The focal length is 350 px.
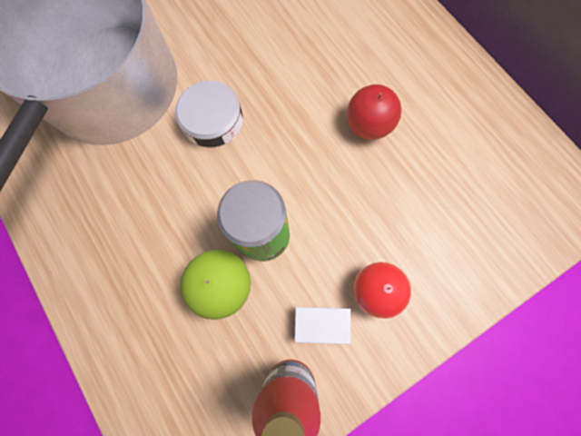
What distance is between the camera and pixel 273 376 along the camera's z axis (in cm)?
33.0

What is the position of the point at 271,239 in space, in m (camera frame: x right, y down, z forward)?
(-0.017, 0.020, 0.330)

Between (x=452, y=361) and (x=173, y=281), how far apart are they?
114.5 cm

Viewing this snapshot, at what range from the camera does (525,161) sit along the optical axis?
46.4 cm

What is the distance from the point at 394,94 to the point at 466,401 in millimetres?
1190

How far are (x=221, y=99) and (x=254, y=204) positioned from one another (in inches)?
7.79

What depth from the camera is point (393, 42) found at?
0.51 m

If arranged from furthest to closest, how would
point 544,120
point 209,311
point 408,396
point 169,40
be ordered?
point 408,396 → point 169,40 → point 544,120 → point 209,311

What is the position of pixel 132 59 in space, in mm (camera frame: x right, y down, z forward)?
(-175, -176, 393)

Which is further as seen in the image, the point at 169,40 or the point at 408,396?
the point at 408,396

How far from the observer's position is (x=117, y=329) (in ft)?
1.41

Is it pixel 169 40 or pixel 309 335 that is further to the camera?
pixel 169 40

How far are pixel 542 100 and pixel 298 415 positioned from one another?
56.6cm

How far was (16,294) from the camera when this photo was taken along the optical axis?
4.390 feet

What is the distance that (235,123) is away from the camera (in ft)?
1.51

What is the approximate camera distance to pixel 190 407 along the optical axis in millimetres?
406

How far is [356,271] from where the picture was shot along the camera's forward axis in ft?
1.43
